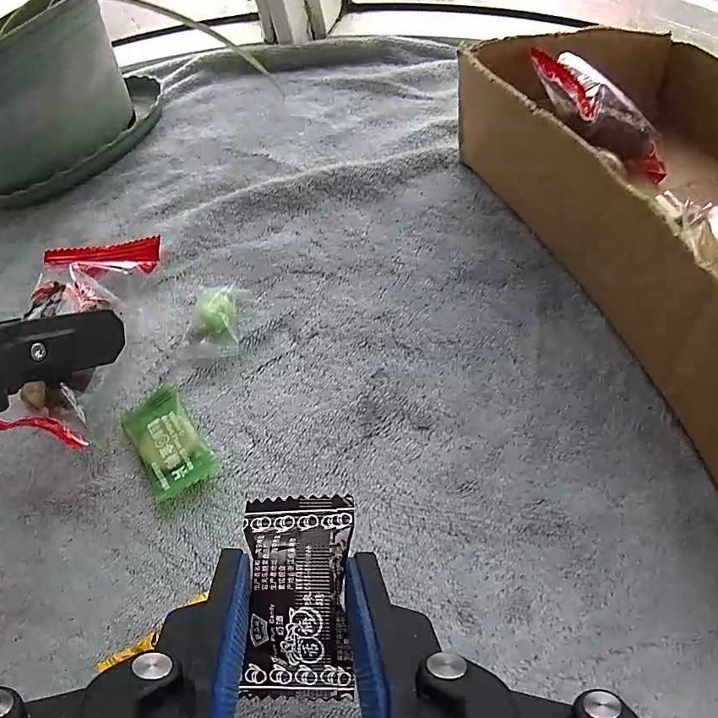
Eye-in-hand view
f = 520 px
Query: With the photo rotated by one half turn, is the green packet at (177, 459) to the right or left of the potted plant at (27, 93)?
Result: left
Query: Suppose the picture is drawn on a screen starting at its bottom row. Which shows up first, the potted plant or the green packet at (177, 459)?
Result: the green packet
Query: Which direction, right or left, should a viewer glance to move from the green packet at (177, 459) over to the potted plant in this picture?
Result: left
